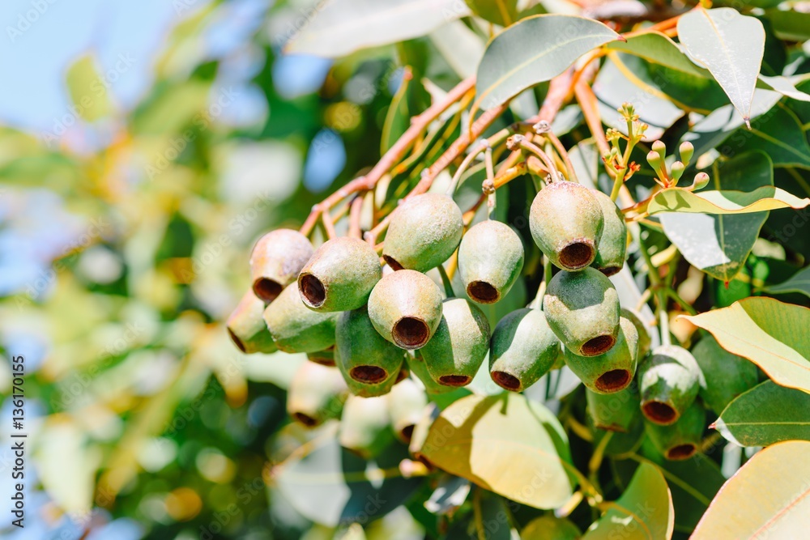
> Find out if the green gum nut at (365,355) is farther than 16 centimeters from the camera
yes
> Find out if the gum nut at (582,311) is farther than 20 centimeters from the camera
yes
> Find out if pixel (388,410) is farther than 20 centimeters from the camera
yes
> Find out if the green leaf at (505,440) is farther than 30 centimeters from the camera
yes
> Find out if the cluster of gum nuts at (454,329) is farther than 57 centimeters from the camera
no
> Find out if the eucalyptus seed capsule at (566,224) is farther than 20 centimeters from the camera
yes
